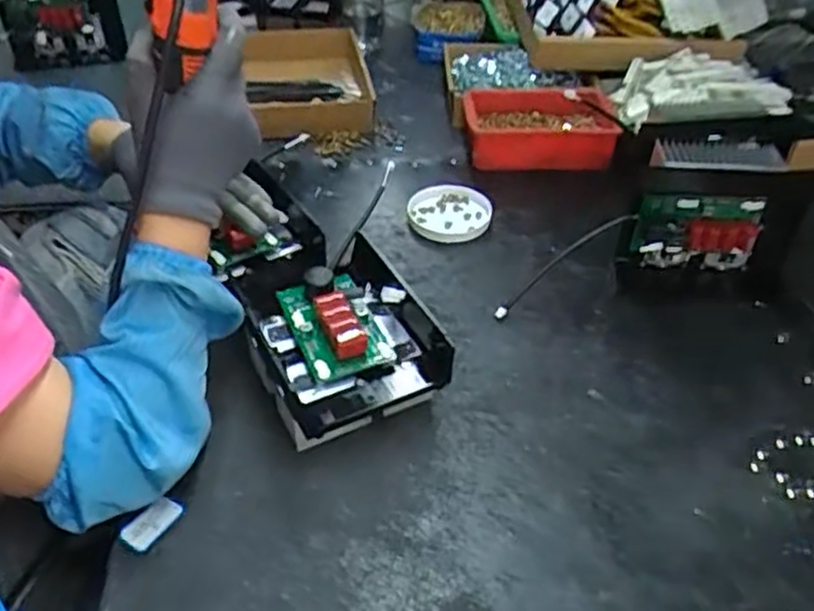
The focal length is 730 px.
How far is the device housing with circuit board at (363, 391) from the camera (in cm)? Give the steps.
Edge pixels: (300, 250), (370, 423)
Physical size ~ 17.4 cm
Size in the image = sqrt((370 - 300)**2 + (423 - 250)**2) = 187 px
Distance from the camera = focal length * physical size / size in the image = 730 * 17.4 / 187 = 67.9 cm
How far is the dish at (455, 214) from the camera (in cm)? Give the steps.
Edge pixels: (406, 214), (492, 214)
Physical size ~ 10.7 cm
Size in the image = 492 - 406 = 86 px
Distance from the camera = focal length * physical size / size in the image = 730 * 10.7 / 86 = 90.8 cm
